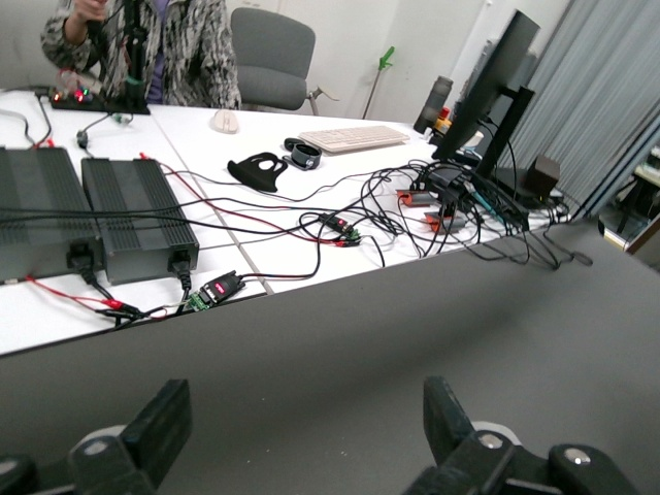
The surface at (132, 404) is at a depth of 41.7 centimeters.
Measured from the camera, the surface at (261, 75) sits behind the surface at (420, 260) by 114.5 centimeters.
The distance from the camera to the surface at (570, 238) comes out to 116.2 centimeters.
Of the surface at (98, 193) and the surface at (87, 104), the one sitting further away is the surface at (87, 104).
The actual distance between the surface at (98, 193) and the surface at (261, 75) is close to 158.2 centimeters.
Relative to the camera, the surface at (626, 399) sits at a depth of 67.3 centimeters.
